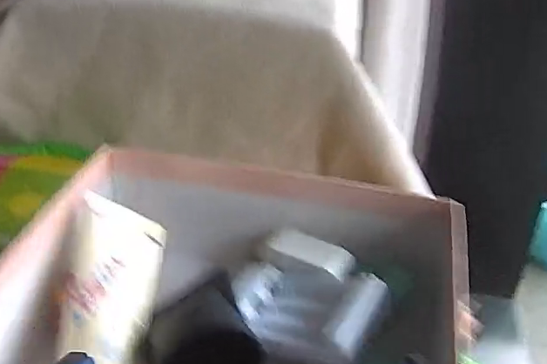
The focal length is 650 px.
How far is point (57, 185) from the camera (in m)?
0.445
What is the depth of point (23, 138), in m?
0.498
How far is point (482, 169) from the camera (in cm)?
102.1
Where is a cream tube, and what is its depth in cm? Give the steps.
Position in the image: (115, 246)
Opposite edges: (60, 317), (142, 331)
Span in the image = sqrt((142 - 60)^2 + (331 - 317)^2) = 83 px
Physical span: about 3.8 cm
Distance = focal length * physical span / span in the image = 650 * 3.8 / 83 = 29.8 cm
